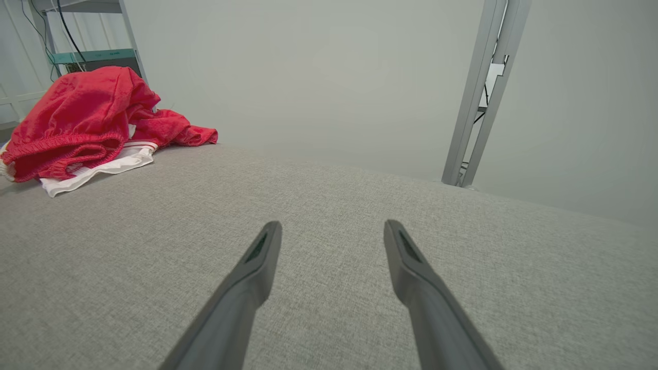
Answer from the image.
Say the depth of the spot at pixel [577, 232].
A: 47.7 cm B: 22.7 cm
B: 22.7 cm
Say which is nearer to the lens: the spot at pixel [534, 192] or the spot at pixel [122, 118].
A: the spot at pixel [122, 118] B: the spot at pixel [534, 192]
A: the spot at pixel [122, 118]
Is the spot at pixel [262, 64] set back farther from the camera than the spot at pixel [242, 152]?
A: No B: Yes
B: Yes
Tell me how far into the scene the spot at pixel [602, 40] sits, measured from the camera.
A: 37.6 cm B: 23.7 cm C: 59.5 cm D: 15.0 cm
A: 37.6 cm
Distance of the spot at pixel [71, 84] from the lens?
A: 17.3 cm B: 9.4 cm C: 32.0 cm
C: 32.0 cm
